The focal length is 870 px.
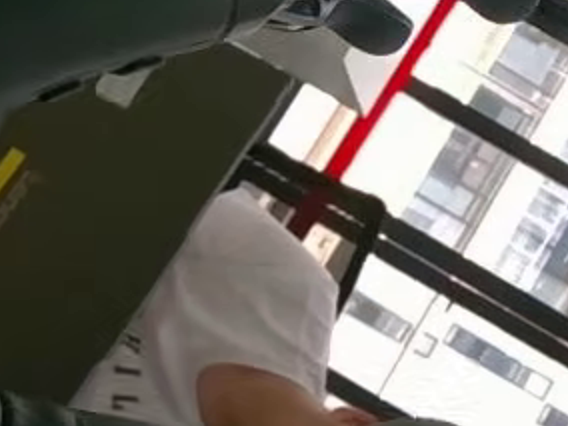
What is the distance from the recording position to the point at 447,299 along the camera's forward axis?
2.29 meters

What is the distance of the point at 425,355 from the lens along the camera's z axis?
2.28 meters

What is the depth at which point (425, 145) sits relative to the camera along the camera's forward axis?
2.36m

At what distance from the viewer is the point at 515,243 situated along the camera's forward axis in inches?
89.24

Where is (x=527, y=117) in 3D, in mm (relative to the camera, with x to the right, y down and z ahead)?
(671, -268, 2320)

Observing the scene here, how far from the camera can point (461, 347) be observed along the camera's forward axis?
7.421 feet

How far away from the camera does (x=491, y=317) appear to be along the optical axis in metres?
2.25

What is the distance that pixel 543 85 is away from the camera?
7.626 feet

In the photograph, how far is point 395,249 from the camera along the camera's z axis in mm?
2328

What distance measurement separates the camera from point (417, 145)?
236.6 cm
